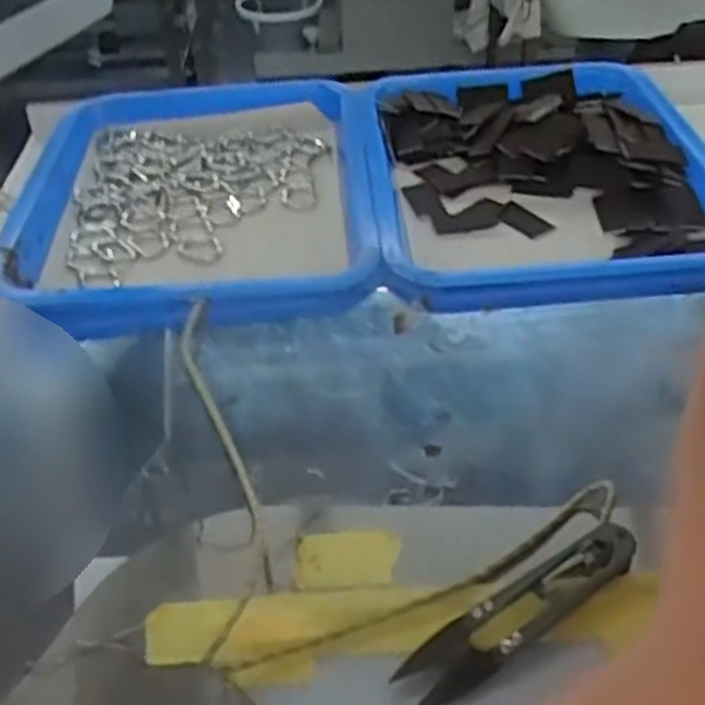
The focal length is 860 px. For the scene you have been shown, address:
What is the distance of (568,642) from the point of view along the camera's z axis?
301 millimetres

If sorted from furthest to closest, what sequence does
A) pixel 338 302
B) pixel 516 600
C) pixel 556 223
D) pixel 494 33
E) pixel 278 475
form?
1. pixel 494 33
2. pixel 556 223
3. pixel 338 302
4. pixel 278 475
5. pixel 516 600

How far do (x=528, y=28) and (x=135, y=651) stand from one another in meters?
2.023

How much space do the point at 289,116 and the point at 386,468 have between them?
373 mm

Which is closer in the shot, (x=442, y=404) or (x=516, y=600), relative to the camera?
(x=516, y=600)

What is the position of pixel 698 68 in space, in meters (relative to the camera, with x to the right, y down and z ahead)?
(0.274, -0.225, 0.669)

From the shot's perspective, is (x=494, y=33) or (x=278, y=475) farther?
(x=494, y=33)

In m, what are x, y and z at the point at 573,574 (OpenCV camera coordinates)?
(0.083, 0.084, 0.323)

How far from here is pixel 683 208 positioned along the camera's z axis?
52.9 centimetres

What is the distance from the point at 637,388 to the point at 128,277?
0.300 m

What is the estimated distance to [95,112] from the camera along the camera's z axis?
65.2 centimetres

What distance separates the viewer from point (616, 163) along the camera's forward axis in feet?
1.838

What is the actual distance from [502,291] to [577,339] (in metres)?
0.055

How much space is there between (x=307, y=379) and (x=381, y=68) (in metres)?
2.458

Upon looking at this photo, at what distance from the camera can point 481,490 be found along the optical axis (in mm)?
354

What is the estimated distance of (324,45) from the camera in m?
2.605

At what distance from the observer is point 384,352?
0.427 m

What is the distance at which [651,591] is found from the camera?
31.4cm

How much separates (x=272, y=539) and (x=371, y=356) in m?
0.119

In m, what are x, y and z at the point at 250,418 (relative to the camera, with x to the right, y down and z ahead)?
(-0.047, 0.030, 0.396)

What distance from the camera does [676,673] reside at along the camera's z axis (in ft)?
0.693

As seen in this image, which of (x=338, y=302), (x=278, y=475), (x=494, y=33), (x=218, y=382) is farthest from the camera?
(x=494, y=33)
